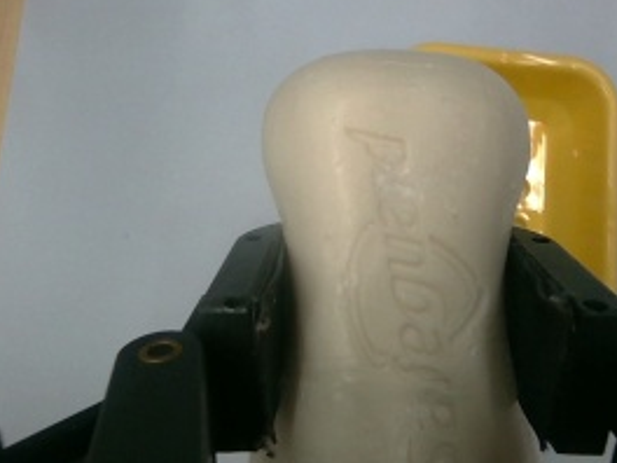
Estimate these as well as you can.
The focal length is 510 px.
Find the dish. Give the pixel, then the depth in centimetres.
(571, 150), 20 cm
From this vantage point, how far off is the spot at (22, 237)? A rough figure will do.
Roughly 22 cm
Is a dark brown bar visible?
No
camera to the spot at (78, 396) distance pls
A rough figure will do.
Roughly 21 cm
Who's closer to the camera, the spot at (29, 162) or the pale cream moulded bar near (396, 279)?
The pale cream moulded bar near (396, 279)
